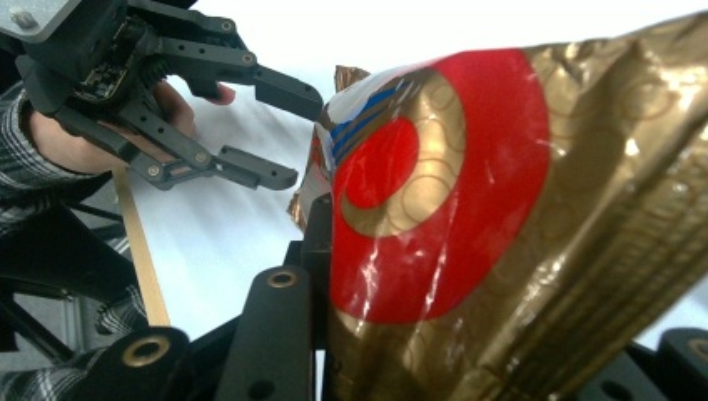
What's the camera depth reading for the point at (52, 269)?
Approx. 38.9 cm
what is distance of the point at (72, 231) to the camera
Approx. 40.3 cm
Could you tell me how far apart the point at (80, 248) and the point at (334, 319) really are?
Approx. 45.2 cm
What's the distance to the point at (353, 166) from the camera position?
Approx. 7.4 cm
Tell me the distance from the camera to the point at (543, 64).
Approx. 5.6 cm
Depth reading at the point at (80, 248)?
Approx. 40.6 cm
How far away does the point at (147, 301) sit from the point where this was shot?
Approx. 24.7 cm
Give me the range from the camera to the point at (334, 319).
Approx. 7.2 cm
